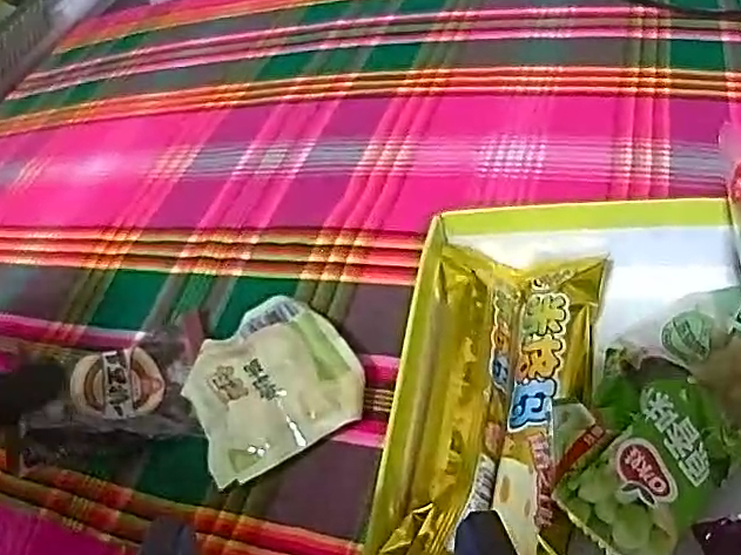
If x were measured rightward from the left edge, which of the green packet at (653, 448) and the image centre would have the higher x, the centre or the object? Format: JSON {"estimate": "the object"}
Splitting the image with a vertical line between the pale green snack pouch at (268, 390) and the green packet at (653, 448), is the pale green snack pouch in the left or right part? Format: JSON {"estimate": "left"}
Which way should I slide the crop box to centre the tray at (673, 248), right or left? Format: JSON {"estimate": "right"}
To get the green packet at (653, 448) sharp after focusing on the pale green snack pouch, would the focus have to move closer in? Format: JSON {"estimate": "yes"}
Using a heat-style depth colormap where near is light and far is dark, would the green packet at (653, 448) or the pale green snack pouch be the darker patch? Answer the pale green snack pouch or the green packet at (653, 448). Format: JSON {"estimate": "the pale green snack pouch"}
